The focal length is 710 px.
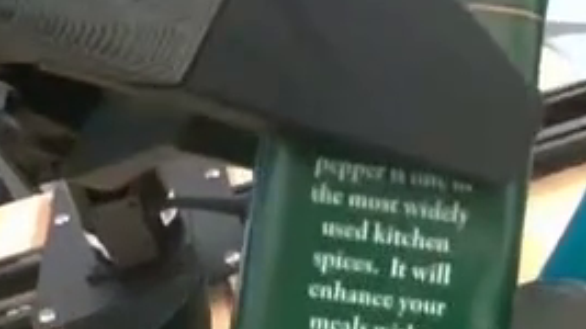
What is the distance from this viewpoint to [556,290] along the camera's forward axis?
0.21 meters

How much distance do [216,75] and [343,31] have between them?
1.3 cm

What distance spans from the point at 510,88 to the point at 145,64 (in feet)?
0.12

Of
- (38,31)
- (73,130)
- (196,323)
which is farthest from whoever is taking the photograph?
(73,130)

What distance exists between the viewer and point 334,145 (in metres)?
0.07

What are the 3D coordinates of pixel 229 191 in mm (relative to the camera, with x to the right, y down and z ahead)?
(-40, 18, 462)

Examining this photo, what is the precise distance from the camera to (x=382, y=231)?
7.4 centimetres

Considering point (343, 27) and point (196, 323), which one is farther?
point (196, 323)

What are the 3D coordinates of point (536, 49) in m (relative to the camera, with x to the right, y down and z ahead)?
(0.027, -0.013, 0.078)

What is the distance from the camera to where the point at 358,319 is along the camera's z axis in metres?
0.07

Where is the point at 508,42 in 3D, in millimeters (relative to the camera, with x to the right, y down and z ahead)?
(24, -14, 78)

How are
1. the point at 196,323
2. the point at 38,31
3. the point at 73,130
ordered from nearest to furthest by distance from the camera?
the point at 38,31, the point at 196,323, the point at 73,130

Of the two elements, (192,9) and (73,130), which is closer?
(192,9)

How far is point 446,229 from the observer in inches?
2.90

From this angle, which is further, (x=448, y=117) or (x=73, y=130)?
(x=73, y=130)

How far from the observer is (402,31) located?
0.235ft

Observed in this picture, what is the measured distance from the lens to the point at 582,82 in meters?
0.50

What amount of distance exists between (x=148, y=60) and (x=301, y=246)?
2.4 centimetres

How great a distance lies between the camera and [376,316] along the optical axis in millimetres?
74

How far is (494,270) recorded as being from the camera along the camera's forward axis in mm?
74
